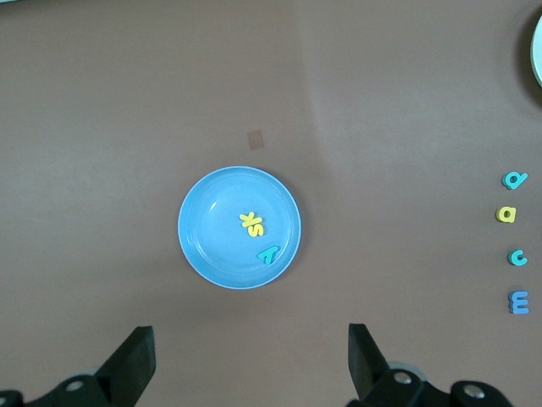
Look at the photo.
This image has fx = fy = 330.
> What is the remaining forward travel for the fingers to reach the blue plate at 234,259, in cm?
About 37.9 centimetres.
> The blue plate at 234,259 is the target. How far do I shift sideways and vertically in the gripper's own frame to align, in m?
0.056 metres left, 0.057 metres down.
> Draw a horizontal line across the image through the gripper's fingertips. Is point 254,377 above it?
No.
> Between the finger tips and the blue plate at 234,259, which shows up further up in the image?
The blue plate at 234,259.
